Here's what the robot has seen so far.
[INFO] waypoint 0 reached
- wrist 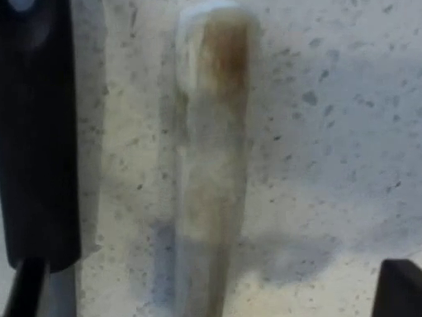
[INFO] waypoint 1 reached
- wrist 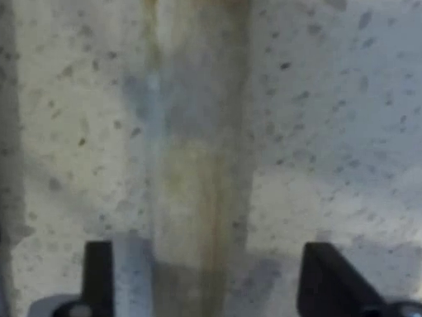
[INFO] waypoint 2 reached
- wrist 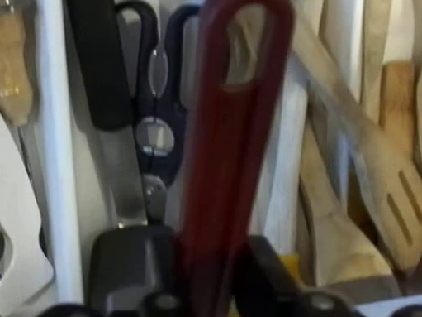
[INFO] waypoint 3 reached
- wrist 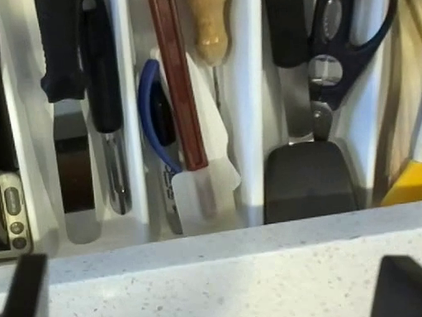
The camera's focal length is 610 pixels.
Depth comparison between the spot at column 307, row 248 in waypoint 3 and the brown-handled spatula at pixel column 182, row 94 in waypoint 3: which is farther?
The brown-handled spatula at pixel column 182, row 94 in waypoint 3.

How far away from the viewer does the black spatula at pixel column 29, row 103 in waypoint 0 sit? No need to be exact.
171 millimeters.

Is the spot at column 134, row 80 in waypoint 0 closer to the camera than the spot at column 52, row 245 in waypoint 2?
Yes.

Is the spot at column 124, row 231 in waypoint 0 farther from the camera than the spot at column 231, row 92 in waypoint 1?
Yes.

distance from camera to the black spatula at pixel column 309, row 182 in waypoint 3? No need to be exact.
528 millimeters.

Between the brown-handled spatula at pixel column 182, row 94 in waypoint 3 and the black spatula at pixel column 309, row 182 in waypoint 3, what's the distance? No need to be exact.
132 millimeters.

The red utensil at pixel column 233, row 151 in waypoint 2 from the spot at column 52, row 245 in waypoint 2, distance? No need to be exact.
265 millimeters.

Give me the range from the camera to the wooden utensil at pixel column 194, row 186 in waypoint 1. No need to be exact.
155 millimeters.

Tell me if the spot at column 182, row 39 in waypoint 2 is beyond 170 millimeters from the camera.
Yes.

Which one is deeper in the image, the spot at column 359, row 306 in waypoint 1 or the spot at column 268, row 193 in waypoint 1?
The spot at column 268, row 193 in waypoint 1.

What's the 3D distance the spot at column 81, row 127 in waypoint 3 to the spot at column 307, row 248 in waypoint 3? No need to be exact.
186 millimeters.

